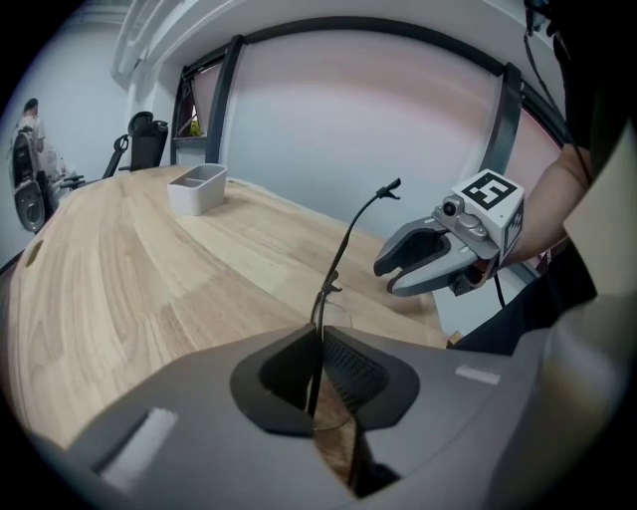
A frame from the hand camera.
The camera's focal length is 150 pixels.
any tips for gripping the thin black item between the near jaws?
Use a light grip and move slowly, since it looks thin and could bend or snap.

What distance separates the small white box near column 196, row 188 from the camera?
About 23.4 cm.

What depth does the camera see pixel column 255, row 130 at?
About 83.1 cm.

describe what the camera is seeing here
A fisheye wrist view of a light wooden table with a white container on it, a thin black wire-like item at the near gripper's jaws, and a second gripper with a black-and-white marker on the right.

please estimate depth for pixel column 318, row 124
About 68.2 cm.

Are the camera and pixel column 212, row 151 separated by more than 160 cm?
No.

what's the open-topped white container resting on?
It's on the wooden table, toward the far edge.

